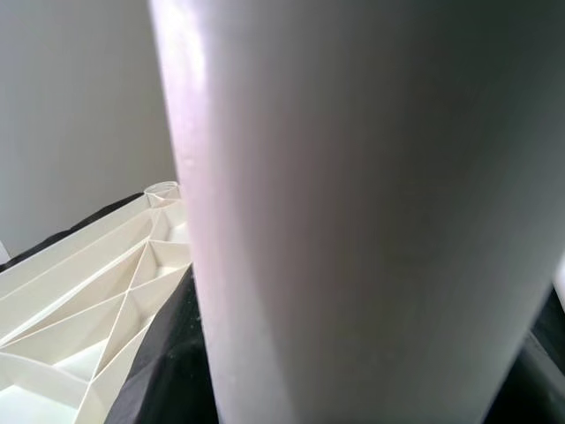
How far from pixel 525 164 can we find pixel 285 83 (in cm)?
3.2

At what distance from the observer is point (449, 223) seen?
47 millimetres

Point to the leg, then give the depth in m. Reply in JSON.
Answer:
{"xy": [370, 213], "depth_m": 0.046}

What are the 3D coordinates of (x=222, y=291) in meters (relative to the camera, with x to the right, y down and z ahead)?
(-0.010, 0.013, 0.057)

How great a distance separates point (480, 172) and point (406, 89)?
0.015 m

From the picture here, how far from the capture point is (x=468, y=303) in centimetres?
5.3

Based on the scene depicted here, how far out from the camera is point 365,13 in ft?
0.126

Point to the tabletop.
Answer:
(96, 292)

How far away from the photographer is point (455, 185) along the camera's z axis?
1.77 inches

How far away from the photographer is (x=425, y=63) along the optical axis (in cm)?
4.0

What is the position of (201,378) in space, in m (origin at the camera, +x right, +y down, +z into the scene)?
(-0.014, 0.030, 0.063)

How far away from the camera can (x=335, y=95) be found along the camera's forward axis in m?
0.042

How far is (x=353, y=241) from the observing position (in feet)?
0.156

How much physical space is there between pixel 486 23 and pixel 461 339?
0.146 feet

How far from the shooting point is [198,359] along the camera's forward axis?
63 mm
